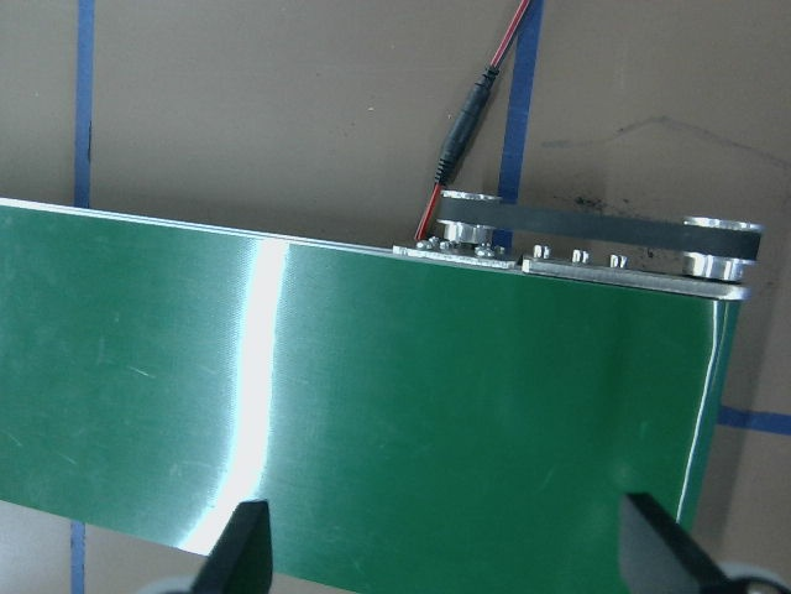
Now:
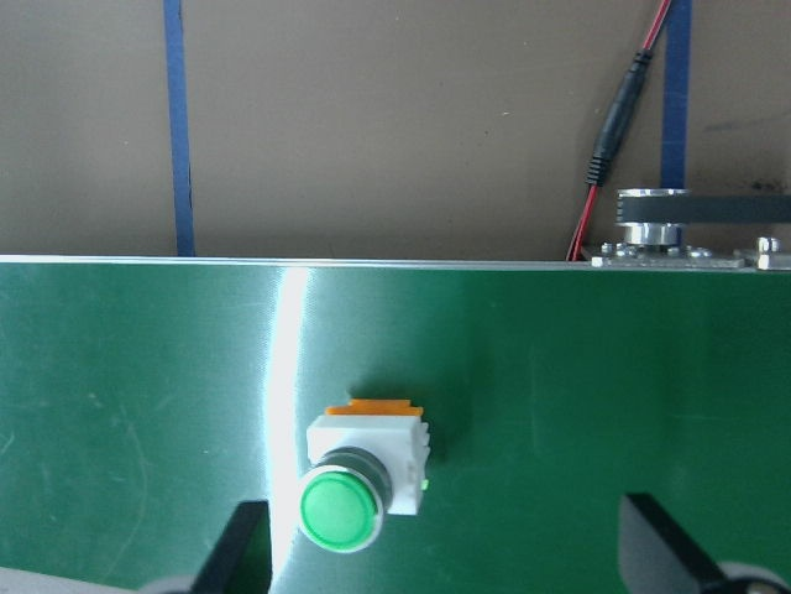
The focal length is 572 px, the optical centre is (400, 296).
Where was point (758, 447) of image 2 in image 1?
[510, 425]
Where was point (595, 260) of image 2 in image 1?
[395, 249]
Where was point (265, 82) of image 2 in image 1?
[163, 53]
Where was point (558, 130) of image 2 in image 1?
[414, 130]
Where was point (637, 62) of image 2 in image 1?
[484, 76]
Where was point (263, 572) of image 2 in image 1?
on the gripper
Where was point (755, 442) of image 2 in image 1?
[508, 421]
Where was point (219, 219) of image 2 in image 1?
[113, 175]
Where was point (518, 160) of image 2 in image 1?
[378, 153]
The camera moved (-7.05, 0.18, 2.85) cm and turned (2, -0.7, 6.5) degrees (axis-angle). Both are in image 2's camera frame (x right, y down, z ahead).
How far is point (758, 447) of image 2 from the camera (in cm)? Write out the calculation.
Match in image 1: (510, 425)
Lens distortion: small
With the camera's turn undone = (510, 425) rotated by (-2, 0.7, -6.5) degrees = (533, 433)
Disparity in x = 533 - 758 = -225 px
Pixels from centre = 533 - 400 = 133 px
Depth = (focal length * move right - pixels from centre * move ahead) / disparity = (572 * (-7.05) - 133 * 2.85) / (-225) = (-4032.6 - 379.05) / (-225) = -4411.65 / (-225) = 19.6 cm
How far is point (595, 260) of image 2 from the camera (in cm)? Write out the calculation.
Match in image 1: (395, 249)
Lens distortion: small
With the camera's turn undone = (395, 249) rotated by (-2, 0.7, -6.5) degrees = (398, 269)
Disparity in x = 398 - 595 = -197 px
Pixels from centre = 398 - 400 = -2 px
Depth = (focal length * move right - pixels from centre * move ahead) / disparity = (572 * (-7.05) - (-2) * 2.85) / (-197) = (-4032.6 - (-5.7)) / (-197) = -4026.9 / (-197) = 20.4 cm
